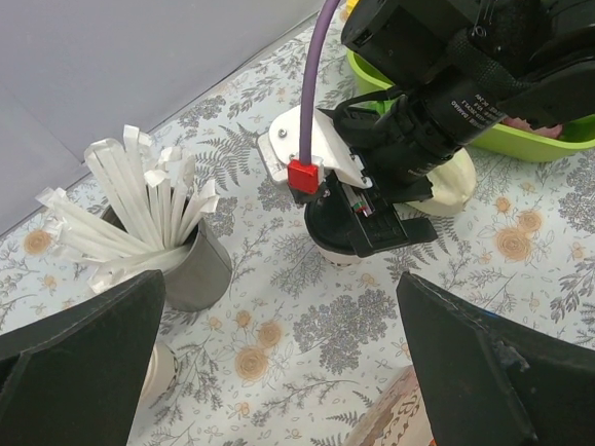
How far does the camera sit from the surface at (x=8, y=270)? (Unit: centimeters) 54.7 cm
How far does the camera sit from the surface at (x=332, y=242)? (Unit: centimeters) 41.9 cm
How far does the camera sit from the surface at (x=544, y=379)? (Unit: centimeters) 6.8 cm
